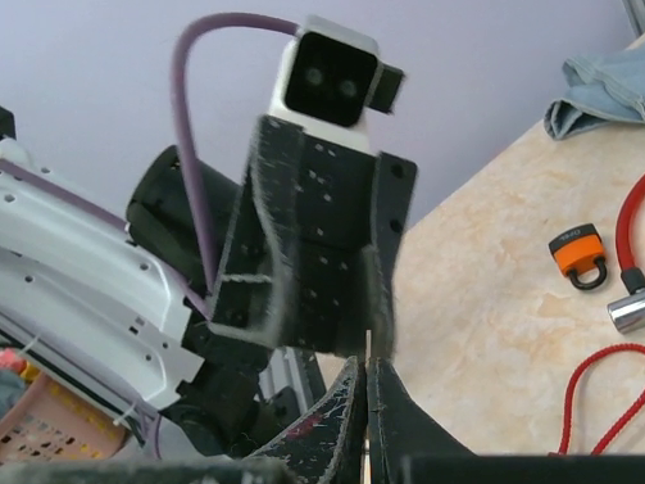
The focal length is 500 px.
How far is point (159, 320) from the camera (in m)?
0.357
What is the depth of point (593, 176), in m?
0.561
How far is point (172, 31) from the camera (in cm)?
61.8
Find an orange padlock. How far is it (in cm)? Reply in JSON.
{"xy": [577, 250], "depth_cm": 46.1}
